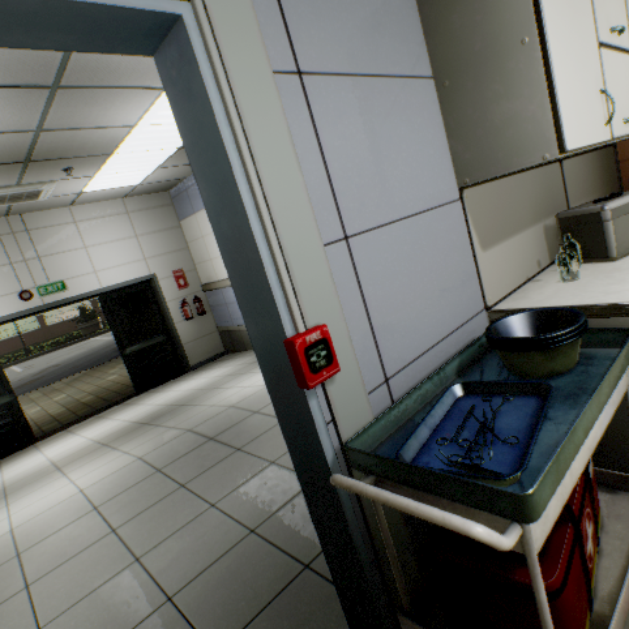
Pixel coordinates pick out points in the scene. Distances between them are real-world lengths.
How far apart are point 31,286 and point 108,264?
4.43 feet

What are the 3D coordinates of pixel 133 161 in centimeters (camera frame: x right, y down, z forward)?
(-270, -230, 641)

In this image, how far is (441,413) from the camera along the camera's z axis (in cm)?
131

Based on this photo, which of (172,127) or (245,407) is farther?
(172,127)

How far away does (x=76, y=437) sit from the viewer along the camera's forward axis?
6.51m

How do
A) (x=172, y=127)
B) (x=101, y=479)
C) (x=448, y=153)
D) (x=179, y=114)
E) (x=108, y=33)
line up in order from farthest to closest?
(x=172, y=127) → (x=101, y=479) → (x=448, y=153) → (x=179, y=114) → (x=108, y=33)

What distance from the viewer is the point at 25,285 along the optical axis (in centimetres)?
767

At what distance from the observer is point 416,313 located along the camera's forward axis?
4.96ft

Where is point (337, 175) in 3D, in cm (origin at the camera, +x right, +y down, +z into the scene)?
(7, -43, 129)

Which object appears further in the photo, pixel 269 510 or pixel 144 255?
pixel 144 255

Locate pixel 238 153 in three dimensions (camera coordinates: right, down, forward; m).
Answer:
(-0.19, -0.41, 1.08)

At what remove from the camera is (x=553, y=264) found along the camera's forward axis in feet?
7.51

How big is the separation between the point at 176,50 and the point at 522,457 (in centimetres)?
132

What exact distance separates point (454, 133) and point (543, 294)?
31.4 inches

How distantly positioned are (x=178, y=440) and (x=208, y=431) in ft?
0.98

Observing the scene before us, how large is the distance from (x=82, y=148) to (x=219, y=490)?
457 centimetres

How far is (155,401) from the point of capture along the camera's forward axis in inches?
277

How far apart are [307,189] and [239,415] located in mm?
3397

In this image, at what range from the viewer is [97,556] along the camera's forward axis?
2640 millimetres

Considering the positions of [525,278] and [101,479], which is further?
[101,479]

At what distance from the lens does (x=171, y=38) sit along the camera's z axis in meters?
1.07

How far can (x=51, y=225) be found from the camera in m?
7.96

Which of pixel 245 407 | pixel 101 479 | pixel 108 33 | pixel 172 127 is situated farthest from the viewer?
pixel 172 127
